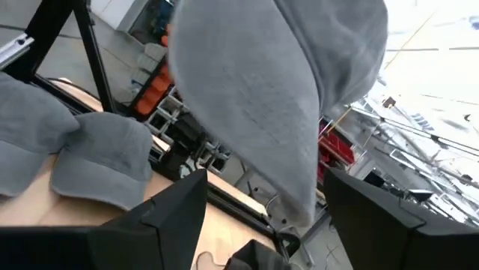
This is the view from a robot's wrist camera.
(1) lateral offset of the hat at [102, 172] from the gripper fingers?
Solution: Left 24.3cm.
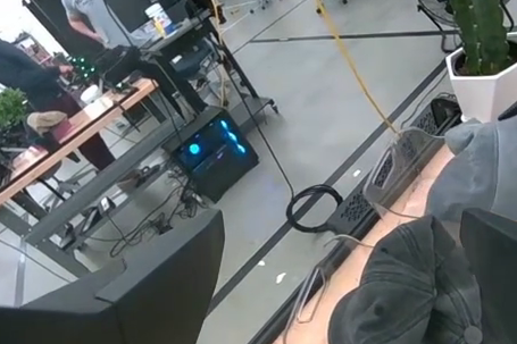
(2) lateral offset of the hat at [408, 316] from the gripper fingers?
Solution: Right 9.1cm.
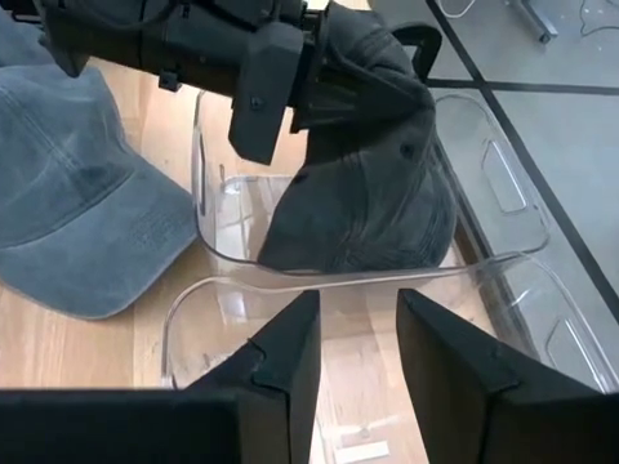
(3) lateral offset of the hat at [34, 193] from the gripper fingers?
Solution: Left 21.4cm.
